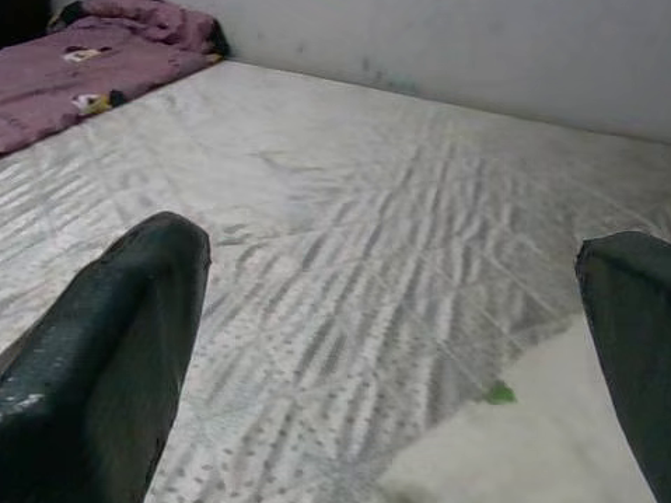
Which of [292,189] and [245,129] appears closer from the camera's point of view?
[292,189]

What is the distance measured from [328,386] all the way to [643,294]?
52.5 cm

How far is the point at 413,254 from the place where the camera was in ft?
2.656

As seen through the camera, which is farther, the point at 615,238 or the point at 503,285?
the point at 503,285

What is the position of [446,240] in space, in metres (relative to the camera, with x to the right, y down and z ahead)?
(0.164, -0.017, 0.852)

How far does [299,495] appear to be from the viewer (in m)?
0.485

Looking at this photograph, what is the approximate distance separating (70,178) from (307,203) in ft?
1.221

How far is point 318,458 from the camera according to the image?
1.696 feet

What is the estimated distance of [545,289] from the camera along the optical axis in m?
0.771

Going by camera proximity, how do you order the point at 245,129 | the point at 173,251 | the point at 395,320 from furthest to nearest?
the point at 245,129 → the point at 395,320 → the point at 173,251

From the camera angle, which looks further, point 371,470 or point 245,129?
point 245,129

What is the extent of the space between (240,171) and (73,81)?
48.5cm

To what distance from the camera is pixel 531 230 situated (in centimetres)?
90.0

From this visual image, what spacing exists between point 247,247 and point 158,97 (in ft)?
2.030

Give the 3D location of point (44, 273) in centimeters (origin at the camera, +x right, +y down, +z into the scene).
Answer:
(-34.9, 2.6, 69.9)

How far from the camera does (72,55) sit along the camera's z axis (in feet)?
4.377

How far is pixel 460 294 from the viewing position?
0.740m

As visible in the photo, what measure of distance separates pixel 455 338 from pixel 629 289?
60.1 cm

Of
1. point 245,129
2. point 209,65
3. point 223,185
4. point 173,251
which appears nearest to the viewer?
point 173,251

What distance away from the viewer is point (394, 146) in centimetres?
113.5

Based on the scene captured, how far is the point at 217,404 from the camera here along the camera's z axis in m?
0.556

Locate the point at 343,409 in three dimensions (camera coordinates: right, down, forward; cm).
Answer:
(0.8, 15.2, 56.6)

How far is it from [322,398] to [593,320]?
49.6 cm
